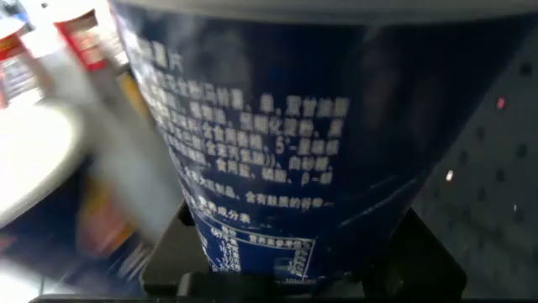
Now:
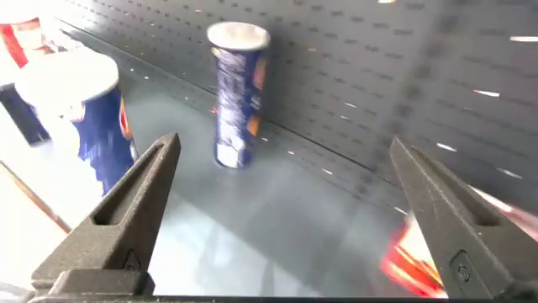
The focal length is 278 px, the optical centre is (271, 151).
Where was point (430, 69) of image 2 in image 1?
out of view
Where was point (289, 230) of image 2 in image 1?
out of view
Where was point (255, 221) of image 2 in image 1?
out of view
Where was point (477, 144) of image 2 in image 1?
out of view
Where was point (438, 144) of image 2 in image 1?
out of view
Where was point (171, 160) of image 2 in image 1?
on the gripper
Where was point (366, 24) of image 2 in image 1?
out of view
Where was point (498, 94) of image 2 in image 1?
out of view
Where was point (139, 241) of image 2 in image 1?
on the gripper
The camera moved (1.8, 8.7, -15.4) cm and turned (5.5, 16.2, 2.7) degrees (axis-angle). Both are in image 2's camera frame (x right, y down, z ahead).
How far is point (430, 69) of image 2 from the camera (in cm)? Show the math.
Match in image 1: out of view, so can't triangulate
Estimated depth ≈ 26.4 cm
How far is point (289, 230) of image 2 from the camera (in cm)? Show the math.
Match in image 1: out of view, so can't triangulate
Estimated depth ≈ 37.9 cm
